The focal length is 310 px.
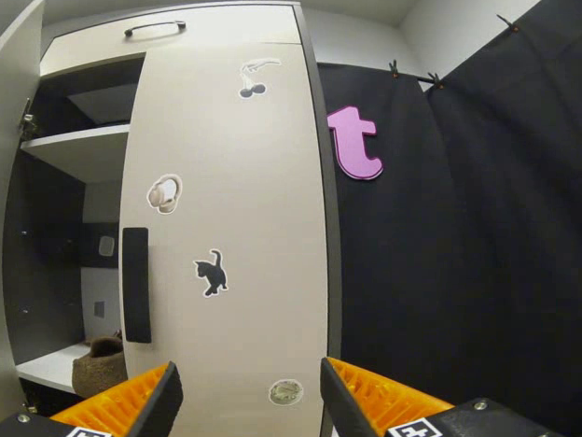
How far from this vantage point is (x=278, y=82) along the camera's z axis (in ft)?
1.23

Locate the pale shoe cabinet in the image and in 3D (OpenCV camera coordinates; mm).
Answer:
(206, 29), at (-125, -362, 391)

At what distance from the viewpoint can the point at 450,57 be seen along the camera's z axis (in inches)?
48.72

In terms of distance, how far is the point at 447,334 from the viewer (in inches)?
30.27

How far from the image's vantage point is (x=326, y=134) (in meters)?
0.37

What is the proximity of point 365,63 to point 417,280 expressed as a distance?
54.18 inches

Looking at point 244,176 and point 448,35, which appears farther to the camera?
point 448,35

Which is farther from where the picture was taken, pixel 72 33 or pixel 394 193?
pixel 394 193

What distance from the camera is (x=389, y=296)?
31.54 inches

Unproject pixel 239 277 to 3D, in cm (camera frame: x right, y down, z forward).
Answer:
(-5.6, 7.4, 31.7)

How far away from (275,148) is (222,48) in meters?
0.22

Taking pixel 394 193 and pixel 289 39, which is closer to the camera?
pixel 289 39

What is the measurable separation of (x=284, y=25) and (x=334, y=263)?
1.443 feet

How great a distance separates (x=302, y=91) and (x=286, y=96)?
0.03 meters

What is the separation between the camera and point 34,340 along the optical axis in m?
0.34

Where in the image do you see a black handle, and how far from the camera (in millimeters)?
(134, 285), 267 millimeters

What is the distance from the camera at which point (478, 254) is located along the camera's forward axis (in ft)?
2.58

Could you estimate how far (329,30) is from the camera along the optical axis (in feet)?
4.92

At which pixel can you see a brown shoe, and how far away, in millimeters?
[100,365], 291 millimeters

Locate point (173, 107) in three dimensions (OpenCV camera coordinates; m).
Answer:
(-0.149, -0.168, 0.346)
